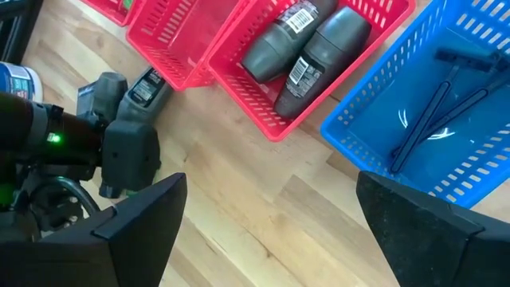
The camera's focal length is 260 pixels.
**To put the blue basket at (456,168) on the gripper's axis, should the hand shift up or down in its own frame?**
down

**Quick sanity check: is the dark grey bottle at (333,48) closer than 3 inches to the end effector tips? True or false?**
false

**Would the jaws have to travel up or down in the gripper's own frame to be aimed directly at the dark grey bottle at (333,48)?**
up

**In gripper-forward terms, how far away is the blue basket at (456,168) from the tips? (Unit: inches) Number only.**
3.9

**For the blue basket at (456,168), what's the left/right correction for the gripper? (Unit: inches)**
right by 6.3

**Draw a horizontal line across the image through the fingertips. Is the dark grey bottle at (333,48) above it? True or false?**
true

